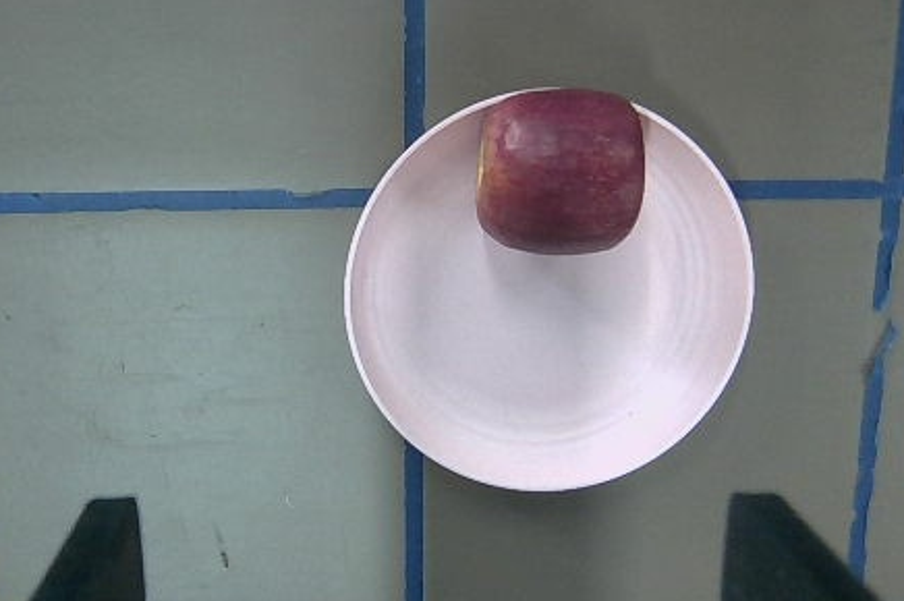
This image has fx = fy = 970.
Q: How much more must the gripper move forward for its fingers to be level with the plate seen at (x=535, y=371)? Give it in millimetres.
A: 335 millimetres
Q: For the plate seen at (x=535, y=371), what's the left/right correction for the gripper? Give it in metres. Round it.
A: 0.07 metres to the right
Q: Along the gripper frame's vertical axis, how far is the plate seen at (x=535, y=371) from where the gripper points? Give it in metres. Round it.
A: 0.08 metres down
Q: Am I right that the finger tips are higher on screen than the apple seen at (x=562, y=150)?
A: no
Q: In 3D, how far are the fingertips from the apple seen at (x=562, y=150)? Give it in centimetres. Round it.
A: 27 centimetres
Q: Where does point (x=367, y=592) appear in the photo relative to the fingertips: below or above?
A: below
